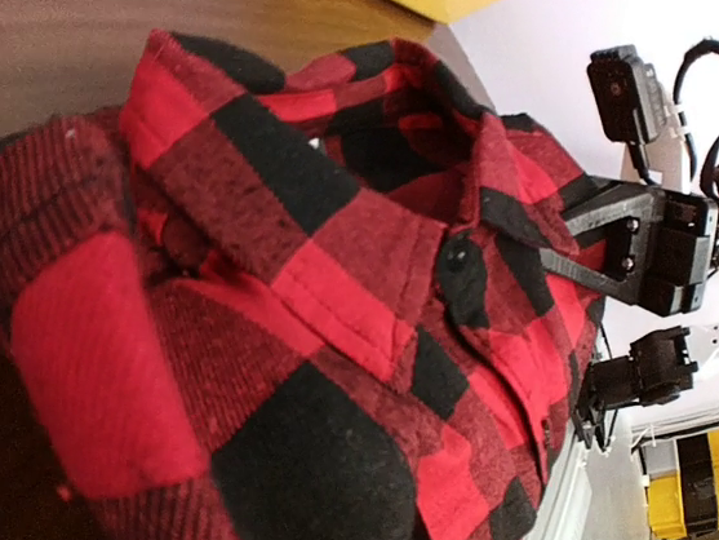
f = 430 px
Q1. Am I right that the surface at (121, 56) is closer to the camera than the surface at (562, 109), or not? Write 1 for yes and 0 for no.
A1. 1

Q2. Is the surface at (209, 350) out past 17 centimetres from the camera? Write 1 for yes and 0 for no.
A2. 0

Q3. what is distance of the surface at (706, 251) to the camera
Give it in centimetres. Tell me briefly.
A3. 18.2 centimetres or so.

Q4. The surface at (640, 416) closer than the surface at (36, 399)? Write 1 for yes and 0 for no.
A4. 0

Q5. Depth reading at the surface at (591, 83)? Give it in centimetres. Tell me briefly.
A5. Somewhere near 20.8 centimetres.

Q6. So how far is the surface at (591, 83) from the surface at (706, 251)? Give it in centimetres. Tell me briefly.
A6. Best guess: 11.3 centimetres.

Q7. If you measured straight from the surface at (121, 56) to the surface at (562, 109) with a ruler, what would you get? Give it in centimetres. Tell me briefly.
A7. Somewhere around 62.3 centimetres.

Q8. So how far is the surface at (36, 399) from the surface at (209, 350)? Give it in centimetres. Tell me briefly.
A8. I get 3.8 centimetres.

